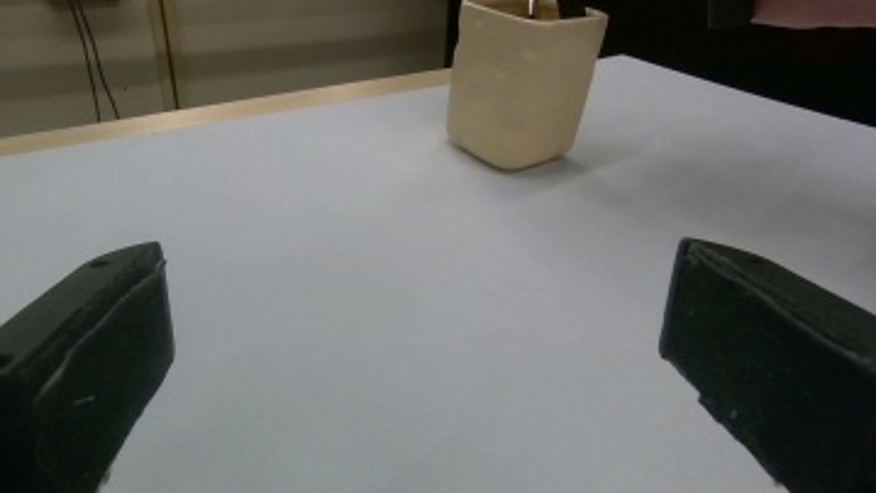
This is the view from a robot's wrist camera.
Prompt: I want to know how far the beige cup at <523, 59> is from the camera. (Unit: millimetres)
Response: It's 344 millimetres away.

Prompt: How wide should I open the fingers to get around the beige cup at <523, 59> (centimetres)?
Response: Around 9.8 centimetres across.

